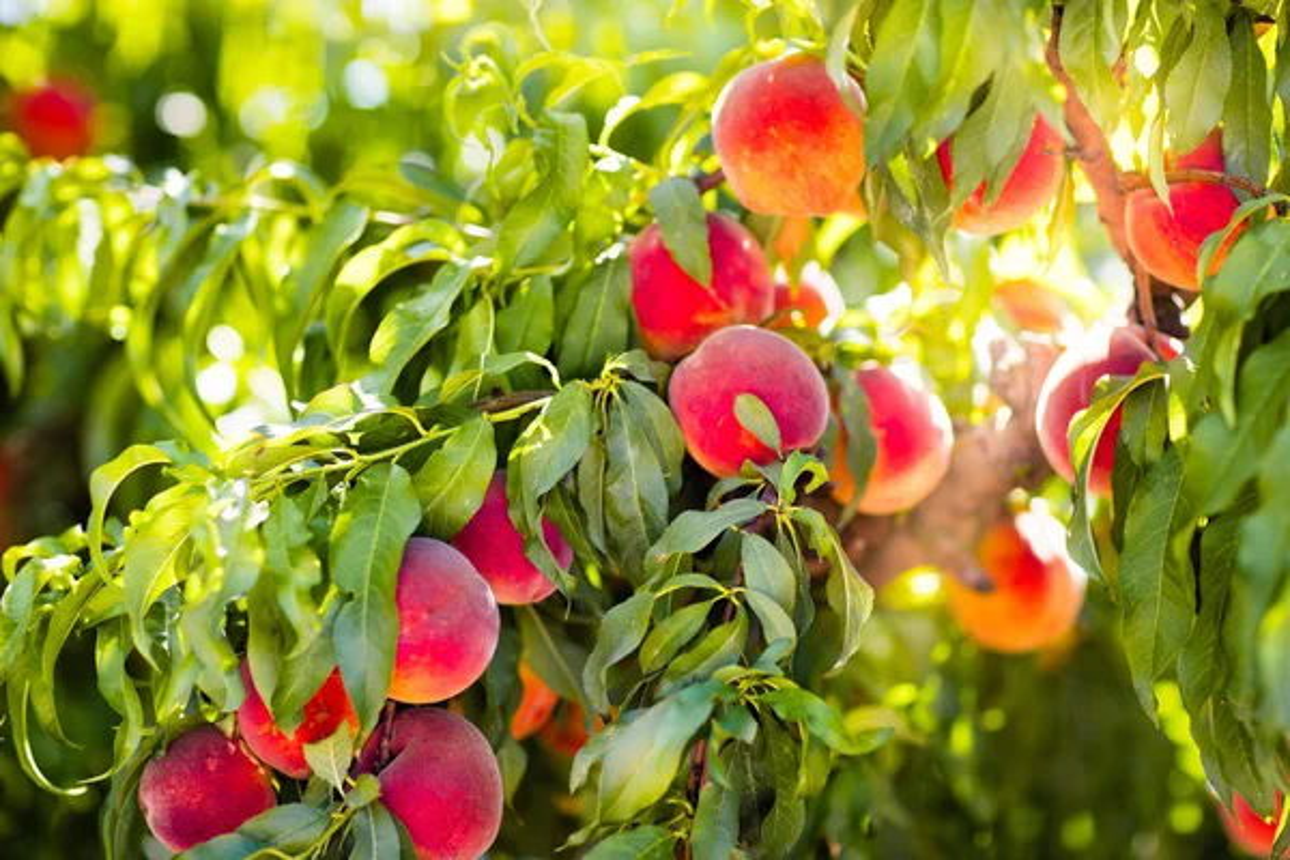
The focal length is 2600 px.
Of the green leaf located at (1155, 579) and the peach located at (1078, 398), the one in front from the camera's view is the green leaf.
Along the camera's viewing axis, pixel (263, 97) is 1.76 m out.
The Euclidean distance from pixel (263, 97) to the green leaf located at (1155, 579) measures 0.91 m.
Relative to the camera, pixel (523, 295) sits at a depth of 1.18 m.
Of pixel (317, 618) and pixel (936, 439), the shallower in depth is pixel (317, 618).
